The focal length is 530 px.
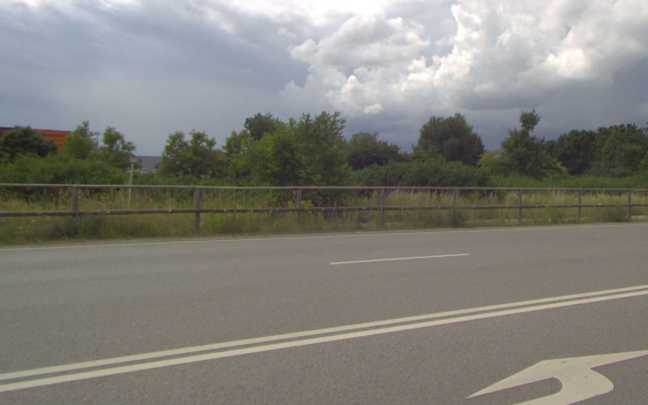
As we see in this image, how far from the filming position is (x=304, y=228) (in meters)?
13.4

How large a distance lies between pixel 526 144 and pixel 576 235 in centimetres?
3690

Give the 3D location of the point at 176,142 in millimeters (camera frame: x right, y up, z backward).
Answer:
(-10713, 4239, -39883)

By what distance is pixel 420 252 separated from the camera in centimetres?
976

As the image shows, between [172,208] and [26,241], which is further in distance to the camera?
[172,208]

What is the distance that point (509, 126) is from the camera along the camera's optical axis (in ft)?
165

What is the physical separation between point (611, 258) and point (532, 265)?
199 cm

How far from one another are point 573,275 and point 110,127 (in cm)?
3233

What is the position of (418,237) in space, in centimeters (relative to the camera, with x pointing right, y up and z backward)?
(217, -77, -1204)

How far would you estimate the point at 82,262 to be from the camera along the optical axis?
867 cm

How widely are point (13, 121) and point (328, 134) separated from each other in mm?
51302

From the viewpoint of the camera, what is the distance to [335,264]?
8.58 metres

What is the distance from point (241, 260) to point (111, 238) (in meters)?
3.74

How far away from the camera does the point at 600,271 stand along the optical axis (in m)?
7.90

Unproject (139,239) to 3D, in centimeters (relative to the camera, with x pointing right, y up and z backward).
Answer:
(-364, -70, -1104)

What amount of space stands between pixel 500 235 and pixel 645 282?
212 inches

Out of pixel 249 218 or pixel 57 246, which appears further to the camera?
pixel 249 218

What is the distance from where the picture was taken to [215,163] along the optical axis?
130 ft

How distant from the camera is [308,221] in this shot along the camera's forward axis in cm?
1382

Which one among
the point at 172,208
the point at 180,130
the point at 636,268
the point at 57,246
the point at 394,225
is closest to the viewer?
the point at 636,268

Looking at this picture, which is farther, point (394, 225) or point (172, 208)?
point (394, 225)

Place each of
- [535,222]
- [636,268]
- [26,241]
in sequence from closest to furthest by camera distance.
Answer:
1. [636,268]
2. [26,241]
3. [535,222]

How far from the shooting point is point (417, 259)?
351 inches
